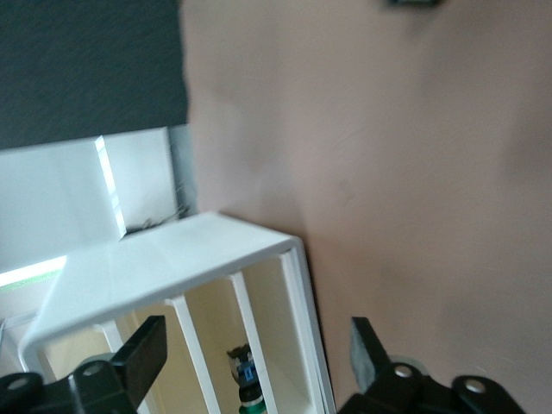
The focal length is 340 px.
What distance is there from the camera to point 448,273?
24.2 cm

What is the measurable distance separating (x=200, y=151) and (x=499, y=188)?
0.601 metres

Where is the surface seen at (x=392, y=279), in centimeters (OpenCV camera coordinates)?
(10.1, 6.0, 29.4)

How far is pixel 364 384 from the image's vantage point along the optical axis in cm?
12.6

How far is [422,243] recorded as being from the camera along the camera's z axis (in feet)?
0.839

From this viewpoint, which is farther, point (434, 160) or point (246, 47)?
point (246, 47)

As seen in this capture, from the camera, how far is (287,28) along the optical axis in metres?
0.335

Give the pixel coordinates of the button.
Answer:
(247,385)

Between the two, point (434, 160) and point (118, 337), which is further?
point (118, 337)

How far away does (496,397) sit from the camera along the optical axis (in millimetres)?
94

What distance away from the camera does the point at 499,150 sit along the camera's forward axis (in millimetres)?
190

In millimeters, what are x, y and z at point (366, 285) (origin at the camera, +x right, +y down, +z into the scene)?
(87, 73, 329)

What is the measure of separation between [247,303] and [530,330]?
26.1cm

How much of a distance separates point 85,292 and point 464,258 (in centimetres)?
38.1

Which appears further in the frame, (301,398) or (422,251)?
(301,398)

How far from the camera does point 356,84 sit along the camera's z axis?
0.274 m

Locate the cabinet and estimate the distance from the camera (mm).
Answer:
(172, 258), 430 mm

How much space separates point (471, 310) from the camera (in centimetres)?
23.3

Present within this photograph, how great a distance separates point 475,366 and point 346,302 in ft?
0.479
